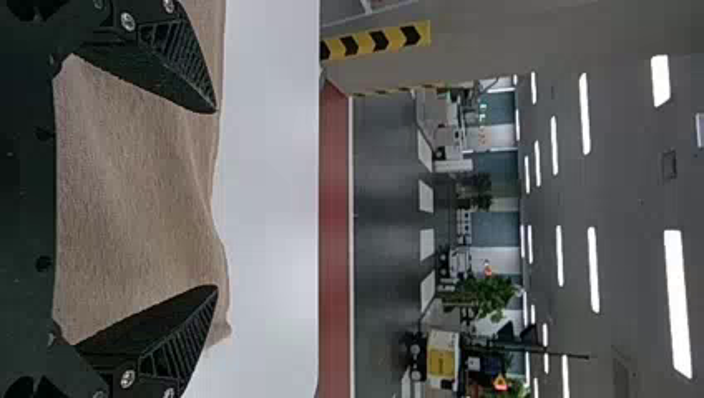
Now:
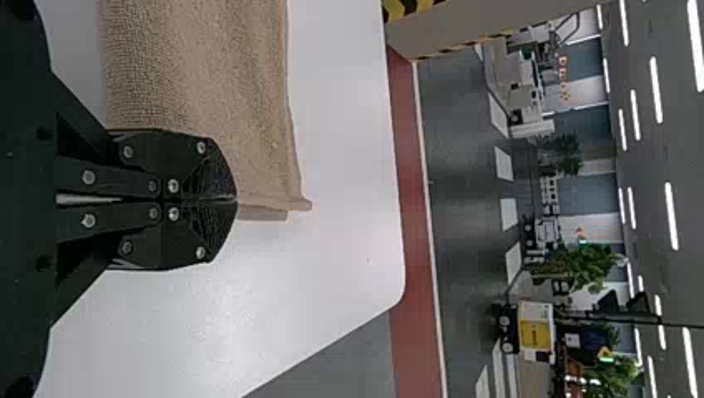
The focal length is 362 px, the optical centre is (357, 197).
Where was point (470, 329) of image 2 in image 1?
[382, 358]
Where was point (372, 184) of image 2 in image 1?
[292, 285]
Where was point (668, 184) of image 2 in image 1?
[559, 227]
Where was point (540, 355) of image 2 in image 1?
[444, 383]
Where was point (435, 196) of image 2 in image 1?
[360, 224]
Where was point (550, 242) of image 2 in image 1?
[461, 273]
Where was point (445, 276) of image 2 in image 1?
[362, 306]
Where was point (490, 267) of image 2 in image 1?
[405, 294]
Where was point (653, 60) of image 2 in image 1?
[553, 119]
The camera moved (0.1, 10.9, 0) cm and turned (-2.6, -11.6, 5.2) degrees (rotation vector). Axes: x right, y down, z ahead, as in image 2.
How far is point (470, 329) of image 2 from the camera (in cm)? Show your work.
In image 1: (382, 358)
Lens distortion: small
Without the rotation = (382, 358) rotated by (2.6, 11.6, -5.2) degrees = (471, 338)
Parallax in y = 338 - 329 = 9 px, too small to triangulate
Estimated depth: about 386.1 cm
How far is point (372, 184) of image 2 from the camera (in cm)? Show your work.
In image 1: (292, 285)
Lens distortion: small
Without the rotation = (292, 285) rotated by (2.6, 11.6, -5.2) degrees = (373, 269)
Parallax in y = 269 - 184 = 85 px
Pixels from centre = 269 - 197 = 72 px
Depth = (focal length * move down - pixels from centre * move ahead) / parallax = (362 * 10.9 - 72 * 0) / 85 = (3945.8 - 0) / 85 = 3945.8 / 85 = 46.4 cm
